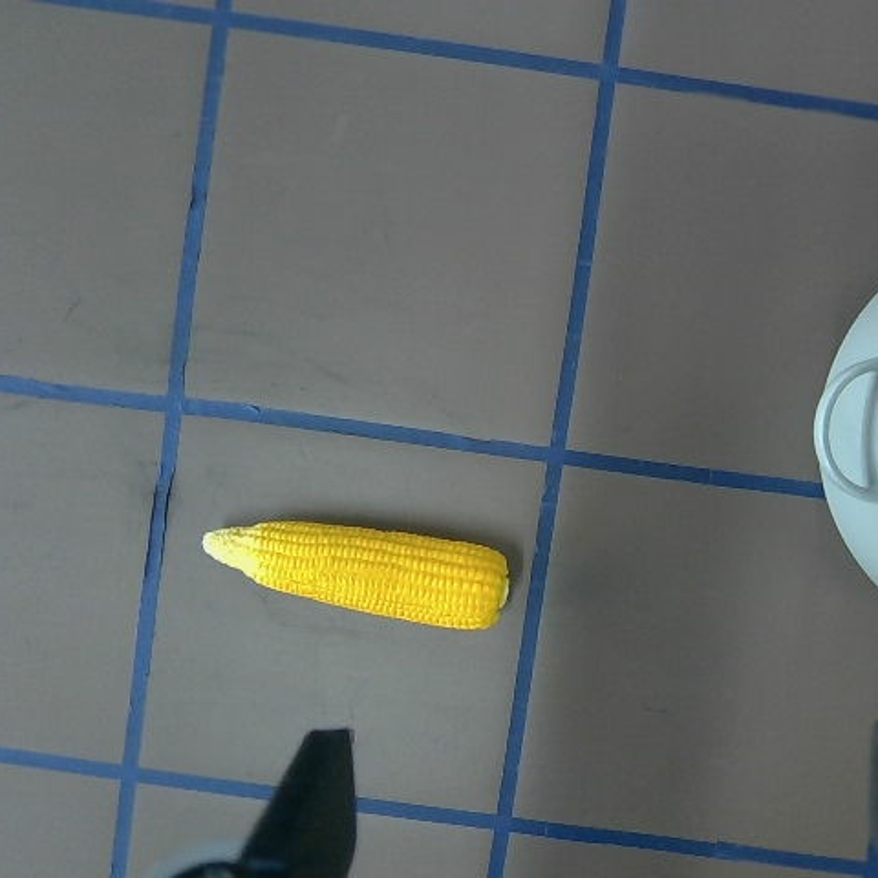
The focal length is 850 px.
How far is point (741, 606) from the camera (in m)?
0.536
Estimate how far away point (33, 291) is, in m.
0.525
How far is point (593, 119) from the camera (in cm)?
52.3
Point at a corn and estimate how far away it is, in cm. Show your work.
Position in the image: (410, 577)
Endpoints: (203, 544), (508, 593)
Size in the image = √((508 - 203)² + (593 - 544)²) = 309 px
True size ≈ 18.7 cm
Distance = focal length × true size / size in the image = 850 × 18.7 / 309 = 51.4 cm
